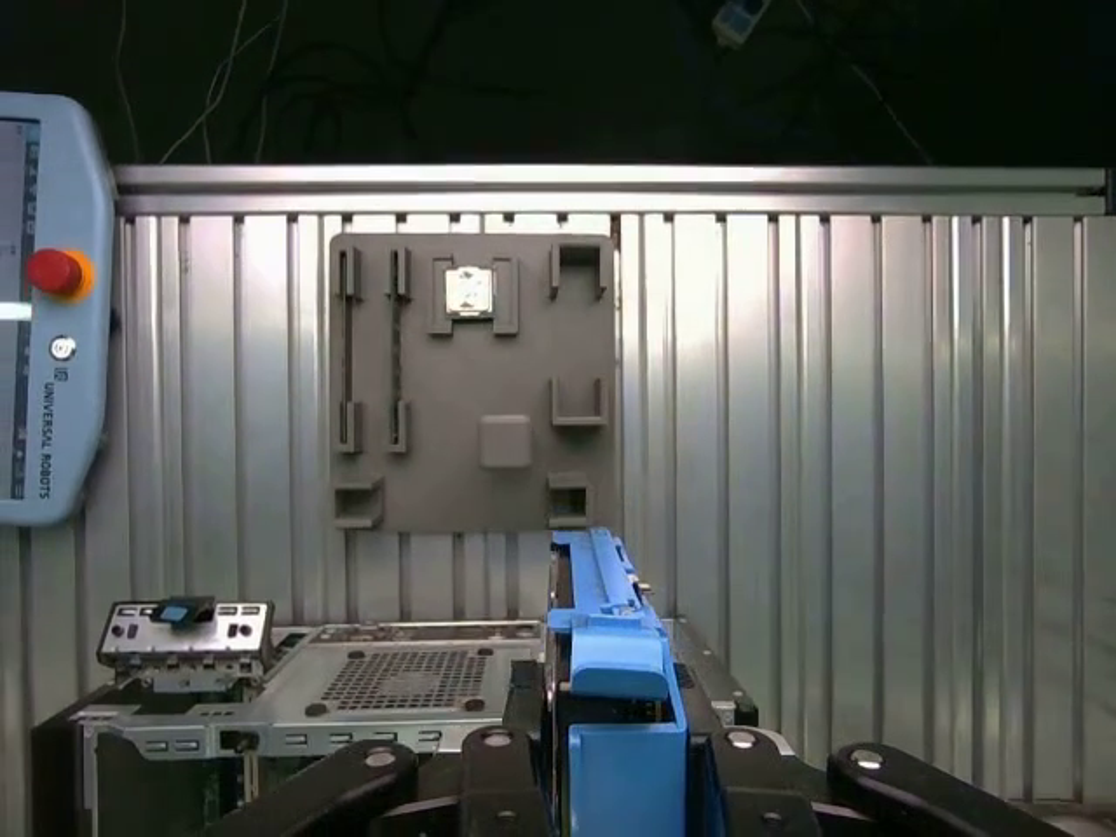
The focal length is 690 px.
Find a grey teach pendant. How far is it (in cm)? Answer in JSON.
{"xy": [44, 349], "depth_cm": 46.4}
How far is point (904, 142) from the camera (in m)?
1.350
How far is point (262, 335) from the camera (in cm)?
50.4
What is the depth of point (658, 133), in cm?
133.1
